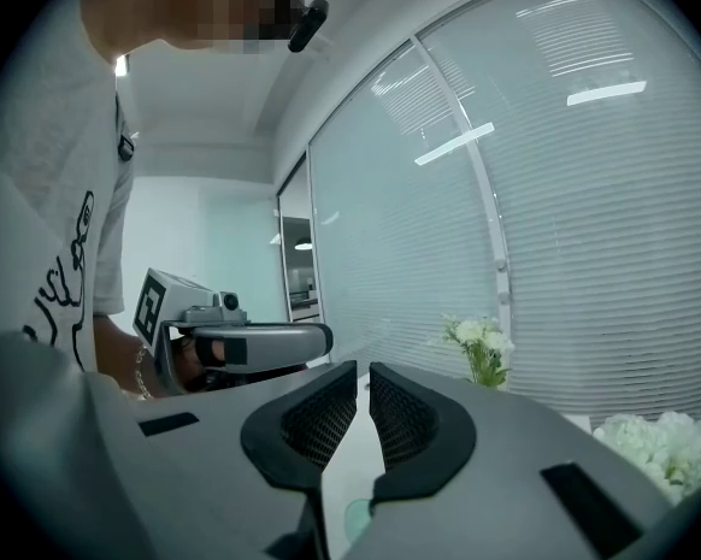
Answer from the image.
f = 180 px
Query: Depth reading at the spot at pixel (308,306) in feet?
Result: 7.7ft.
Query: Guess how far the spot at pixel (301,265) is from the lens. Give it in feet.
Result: 7.2ft.
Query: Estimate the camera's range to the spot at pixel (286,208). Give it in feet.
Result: 6.9ft.
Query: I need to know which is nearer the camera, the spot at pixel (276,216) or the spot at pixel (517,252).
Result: The spot at pixel (517,252).
